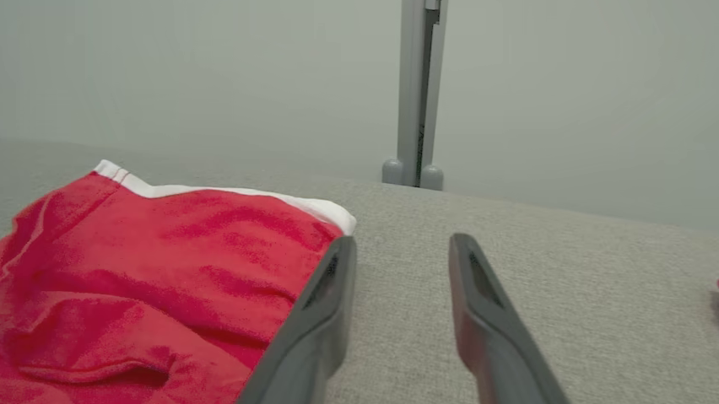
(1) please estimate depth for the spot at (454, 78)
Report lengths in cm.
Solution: 62.4
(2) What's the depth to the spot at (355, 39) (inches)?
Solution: 25.2
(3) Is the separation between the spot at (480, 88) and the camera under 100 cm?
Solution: Yes
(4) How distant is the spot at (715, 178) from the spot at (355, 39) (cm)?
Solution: 58.2
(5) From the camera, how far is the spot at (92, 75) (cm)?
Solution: 82.3
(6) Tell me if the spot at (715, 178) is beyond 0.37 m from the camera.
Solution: Yes
